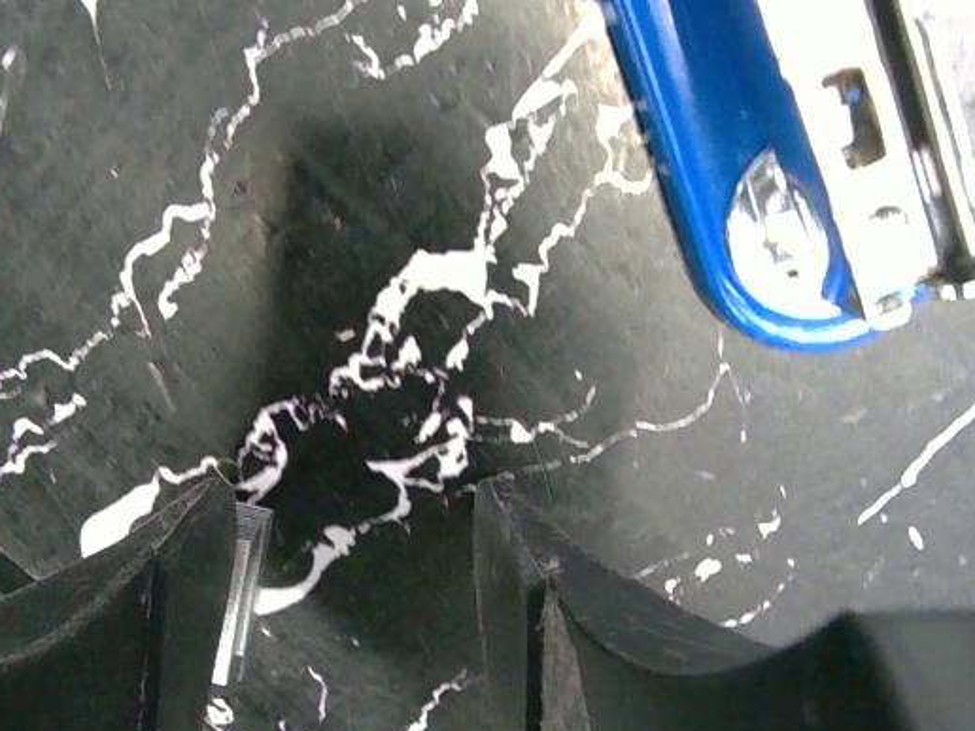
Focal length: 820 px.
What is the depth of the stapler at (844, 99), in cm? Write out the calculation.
Physical span ~ 3.8 cm
Opposite edges: (656, 162), (947, 65)
Span in the image = sqrt((947 - 656)**2 + (162 - 65)**2) = 307 px
Distance = focal length * physical span / span in the image = 820 * 3.8 / 307 = 10.1 cm
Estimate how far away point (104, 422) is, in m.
0.156
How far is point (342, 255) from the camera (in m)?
0.139
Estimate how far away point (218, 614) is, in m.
0.133
